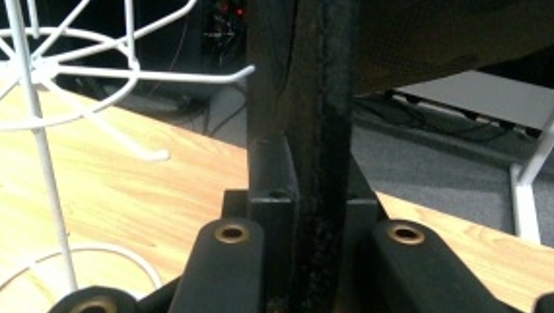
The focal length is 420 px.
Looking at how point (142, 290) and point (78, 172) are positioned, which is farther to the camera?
point (78, 172)

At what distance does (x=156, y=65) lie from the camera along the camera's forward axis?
1706 millimetres

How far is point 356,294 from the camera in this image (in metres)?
0.083

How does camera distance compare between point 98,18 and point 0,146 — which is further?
point 98,18

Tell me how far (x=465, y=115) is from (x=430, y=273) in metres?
2.298

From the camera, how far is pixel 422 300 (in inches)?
2.36

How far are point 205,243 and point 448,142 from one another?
2.004 metres

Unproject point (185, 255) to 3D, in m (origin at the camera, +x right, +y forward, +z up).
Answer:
(-0.082, 0.374, -0.088)

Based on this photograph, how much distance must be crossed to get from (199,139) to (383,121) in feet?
5.209

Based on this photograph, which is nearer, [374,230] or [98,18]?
[374,230]

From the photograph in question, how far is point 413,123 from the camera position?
6.648 ft

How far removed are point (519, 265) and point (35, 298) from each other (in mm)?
441

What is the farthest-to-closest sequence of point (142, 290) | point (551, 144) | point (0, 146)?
point (551, 144) → point (0, 146) → point (142, 290)

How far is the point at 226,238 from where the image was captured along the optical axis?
7.3cm

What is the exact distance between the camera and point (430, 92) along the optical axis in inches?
62.25

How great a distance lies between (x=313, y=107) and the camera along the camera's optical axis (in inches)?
2.48

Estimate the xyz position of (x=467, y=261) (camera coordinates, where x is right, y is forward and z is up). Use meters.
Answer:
(0.185, 0.425, -0.103)

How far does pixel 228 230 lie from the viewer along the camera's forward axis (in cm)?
7.5

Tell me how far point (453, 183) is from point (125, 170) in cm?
146.2

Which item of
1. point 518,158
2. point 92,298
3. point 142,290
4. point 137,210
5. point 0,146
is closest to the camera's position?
point 92,298

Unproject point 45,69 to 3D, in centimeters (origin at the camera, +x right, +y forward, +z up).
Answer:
(-10.9, 19.2, 4.1)

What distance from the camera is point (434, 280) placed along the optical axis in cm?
6.4

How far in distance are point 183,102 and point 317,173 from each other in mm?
1840
